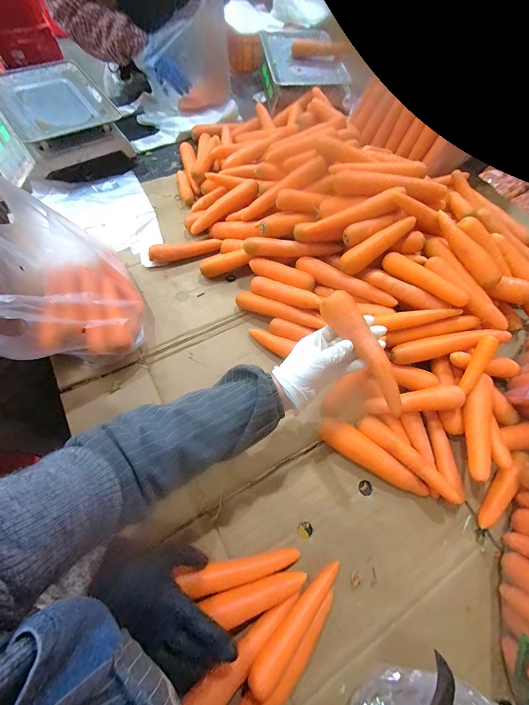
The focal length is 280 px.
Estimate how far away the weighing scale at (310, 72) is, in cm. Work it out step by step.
Edges: (261, 76), (350, 76)
Physical size ≈ 28.6 cm
Size in pixels = 350 - 261 = 89 px
Depth = focal length · physical size / size in pixels = 280 · 28.6 / 89 = 90.0 cm
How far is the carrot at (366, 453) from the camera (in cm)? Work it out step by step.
Edges: (323, 419), (427, 497)
Physical size ≈ 21.4 cm
Size in pixels = √((427 - 323)² + (497 - 419)²) = 130 px
Depth = focal length · physical size / size in pixels = 280 · 21.4 / 130 = 46.1 cm
